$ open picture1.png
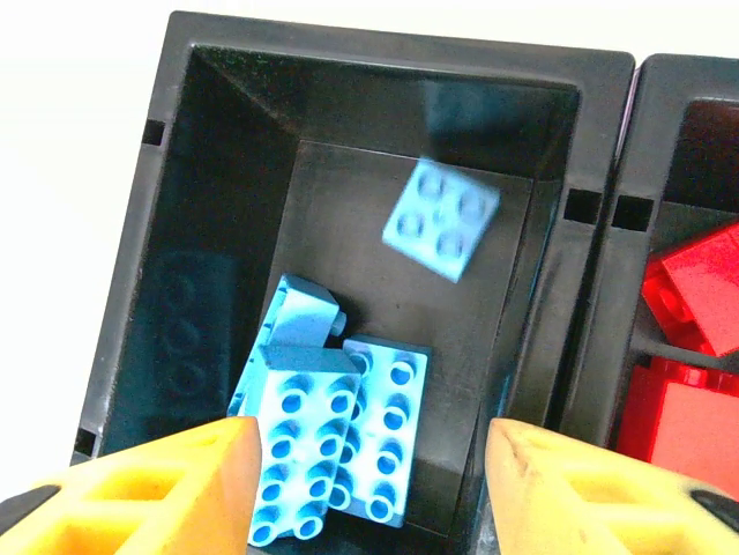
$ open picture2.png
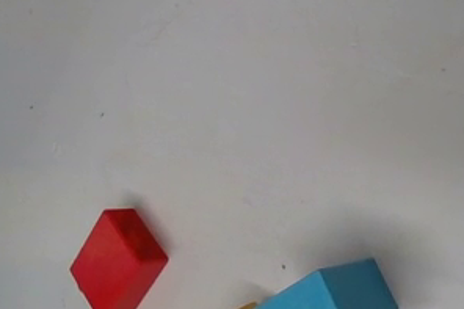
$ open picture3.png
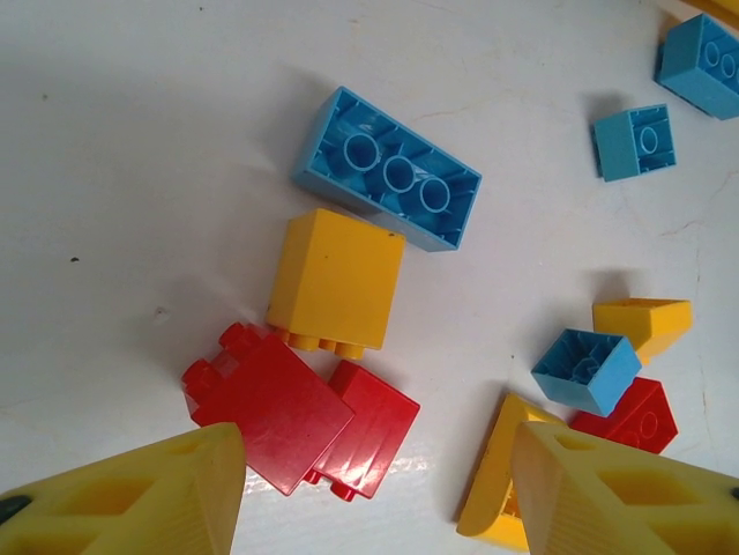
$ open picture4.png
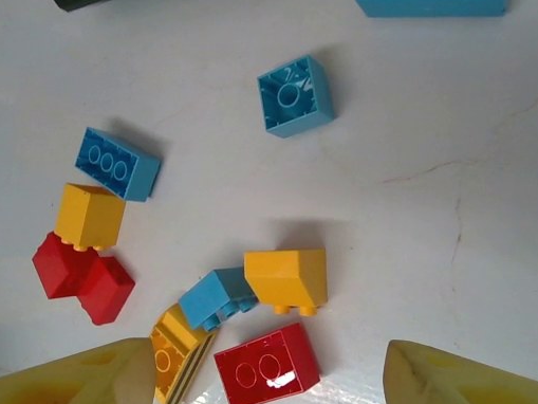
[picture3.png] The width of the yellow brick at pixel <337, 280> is 4 cm.
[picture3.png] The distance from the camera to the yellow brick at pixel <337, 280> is 14 cm.
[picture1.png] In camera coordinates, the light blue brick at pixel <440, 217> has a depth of 16 cm.
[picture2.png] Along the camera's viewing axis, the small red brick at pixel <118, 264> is 25 cm out.
